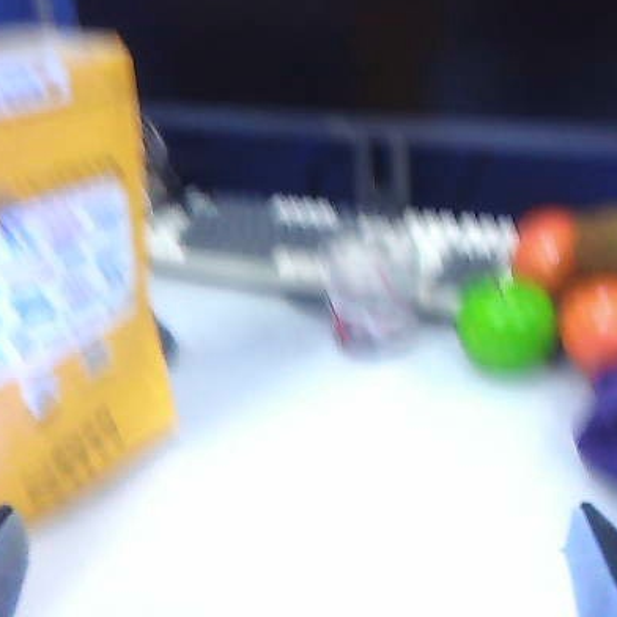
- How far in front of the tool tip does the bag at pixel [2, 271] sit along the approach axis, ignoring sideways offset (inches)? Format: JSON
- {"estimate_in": 9.7}
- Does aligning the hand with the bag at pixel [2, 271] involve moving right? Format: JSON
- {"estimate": false}
